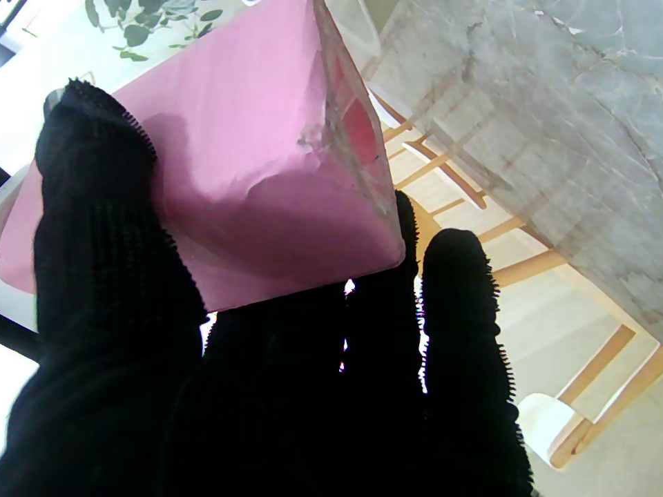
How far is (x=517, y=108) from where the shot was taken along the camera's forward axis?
27.7 centimetres

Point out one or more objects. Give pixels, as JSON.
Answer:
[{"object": "pink container", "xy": [251, 152]}]

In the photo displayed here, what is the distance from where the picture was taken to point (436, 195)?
485mm

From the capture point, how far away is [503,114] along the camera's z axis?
301 millimetres

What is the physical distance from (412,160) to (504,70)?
268 mm

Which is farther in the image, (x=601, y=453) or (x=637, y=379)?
(x=637, y=379)

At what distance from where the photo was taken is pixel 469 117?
36.0cm

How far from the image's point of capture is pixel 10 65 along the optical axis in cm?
90.5

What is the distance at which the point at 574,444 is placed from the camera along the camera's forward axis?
0.318 metres

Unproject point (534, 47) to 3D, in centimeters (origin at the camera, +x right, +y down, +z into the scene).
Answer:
(11.0, -10.9, 21.6)

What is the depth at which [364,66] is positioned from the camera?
1.845 ft

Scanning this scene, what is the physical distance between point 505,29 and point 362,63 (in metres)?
0.365

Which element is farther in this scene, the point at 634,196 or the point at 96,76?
the point at 96,76

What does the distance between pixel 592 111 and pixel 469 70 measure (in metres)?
0.111

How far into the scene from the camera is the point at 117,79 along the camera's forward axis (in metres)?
0.860

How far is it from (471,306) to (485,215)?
0.374 m

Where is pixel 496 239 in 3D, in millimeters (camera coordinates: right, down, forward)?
(180, -10, 434)

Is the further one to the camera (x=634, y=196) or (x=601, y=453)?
(x=601, y=453)
